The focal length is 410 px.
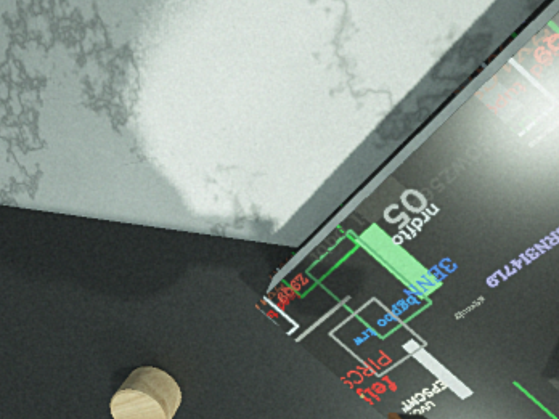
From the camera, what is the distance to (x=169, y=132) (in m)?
0.197

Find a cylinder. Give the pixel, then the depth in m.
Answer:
(146, 402), 0.212 m

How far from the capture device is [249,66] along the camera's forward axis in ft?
0.603

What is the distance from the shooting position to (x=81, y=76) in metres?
0.196

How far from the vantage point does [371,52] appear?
0.176 meters

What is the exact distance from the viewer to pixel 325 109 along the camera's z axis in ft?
0.603

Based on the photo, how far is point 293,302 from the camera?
17.2 cm

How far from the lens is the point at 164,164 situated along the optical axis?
201mm

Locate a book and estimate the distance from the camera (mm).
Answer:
(550, 256), 152 mm
